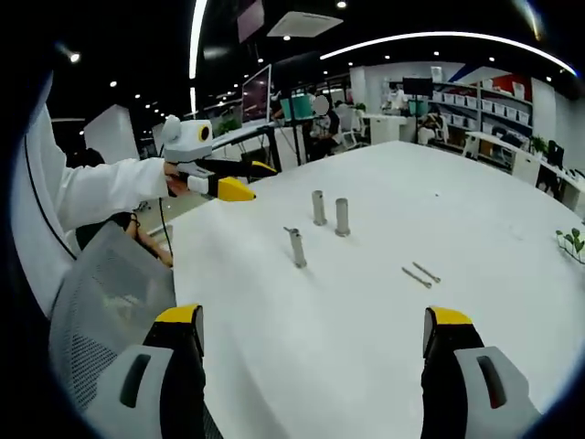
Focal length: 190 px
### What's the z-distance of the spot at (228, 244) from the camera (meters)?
0.360 meters

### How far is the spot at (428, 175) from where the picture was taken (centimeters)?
51.8 centimeters

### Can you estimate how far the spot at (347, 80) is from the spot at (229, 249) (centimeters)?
628.9 centimeters

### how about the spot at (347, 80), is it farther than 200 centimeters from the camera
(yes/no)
yes

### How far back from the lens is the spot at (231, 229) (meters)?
0.407 meters

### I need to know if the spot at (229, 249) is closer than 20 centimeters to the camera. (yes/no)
no

